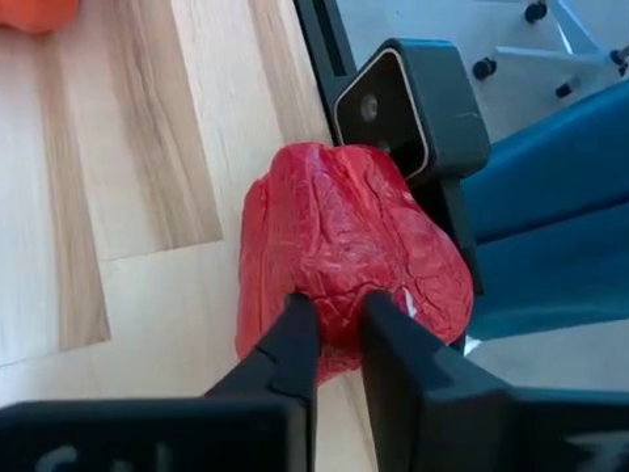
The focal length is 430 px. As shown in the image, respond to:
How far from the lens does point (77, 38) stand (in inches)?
6.01

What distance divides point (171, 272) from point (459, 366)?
0.107 m

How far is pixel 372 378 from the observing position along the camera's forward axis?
86mm

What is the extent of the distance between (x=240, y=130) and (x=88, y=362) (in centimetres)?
9.9

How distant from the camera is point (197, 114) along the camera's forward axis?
162 millimetres

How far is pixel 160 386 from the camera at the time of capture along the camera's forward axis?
0.447ft

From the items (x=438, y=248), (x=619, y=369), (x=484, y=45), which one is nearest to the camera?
(x=438, y=248)

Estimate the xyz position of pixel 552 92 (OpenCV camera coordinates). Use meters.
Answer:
(0.850, -0.515, 1.562)

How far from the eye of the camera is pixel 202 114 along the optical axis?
0.163m

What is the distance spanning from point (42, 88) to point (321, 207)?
11.2 cm

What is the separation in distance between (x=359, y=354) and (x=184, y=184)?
9.3 cm

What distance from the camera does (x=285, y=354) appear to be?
72mm

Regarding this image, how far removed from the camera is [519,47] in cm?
156.8

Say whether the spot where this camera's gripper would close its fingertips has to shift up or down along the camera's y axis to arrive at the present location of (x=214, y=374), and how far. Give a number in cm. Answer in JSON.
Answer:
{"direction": "down", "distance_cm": 2.7}

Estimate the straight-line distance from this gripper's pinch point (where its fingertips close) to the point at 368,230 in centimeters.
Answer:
2.4

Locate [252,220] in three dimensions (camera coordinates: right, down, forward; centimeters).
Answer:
(-1.9, -0.5, 13.0)

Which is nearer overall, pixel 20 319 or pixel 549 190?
pixel 20 319

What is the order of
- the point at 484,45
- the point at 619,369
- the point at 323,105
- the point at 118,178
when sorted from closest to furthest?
the point at 118,178
the point at 323,105
the point at 619,369
the point at 484,45

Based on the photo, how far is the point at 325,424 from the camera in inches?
5.98

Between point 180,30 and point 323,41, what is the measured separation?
0.203 feet

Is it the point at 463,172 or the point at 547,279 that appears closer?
the point at 463,172

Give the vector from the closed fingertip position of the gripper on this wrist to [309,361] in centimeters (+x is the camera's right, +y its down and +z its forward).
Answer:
(-0.5, 0.1, -4.0)

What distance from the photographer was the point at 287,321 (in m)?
0.087

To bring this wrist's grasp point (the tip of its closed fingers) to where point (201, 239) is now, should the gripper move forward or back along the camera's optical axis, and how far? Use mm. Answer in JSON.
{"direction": "forward", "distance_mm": 42}

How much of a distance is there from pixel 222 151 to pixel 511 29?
69.34 inches

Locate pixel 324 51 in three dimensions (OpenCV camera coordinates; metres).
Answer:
(0.004, -0.081, 0.188)
